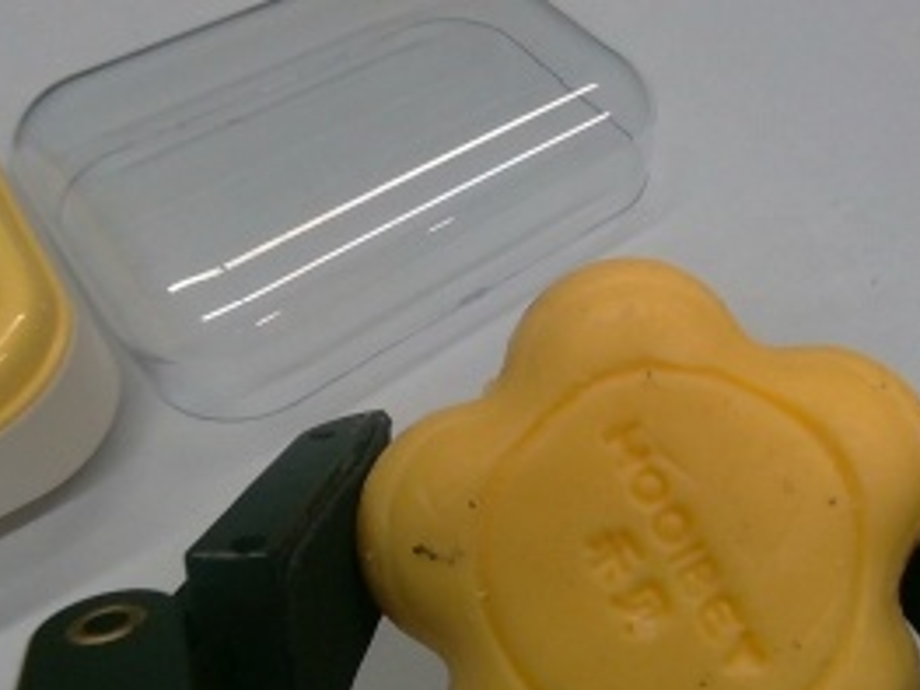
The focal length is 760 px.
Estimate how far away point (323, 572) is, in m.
0.079
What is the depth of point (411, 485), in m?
0.081
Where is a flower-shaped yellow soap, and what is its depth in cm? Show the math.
Location: (648, 520)
Endpoints: (365, 548), (911, 548)
Size in the image = 911 - 365 = 546 px
Actual size ≈ 5.8 cm
Depth = focal length * actual size / size in the image = 760 * 5.8 / 546 = 8.1 cm
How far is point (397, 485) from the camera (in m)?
0.082
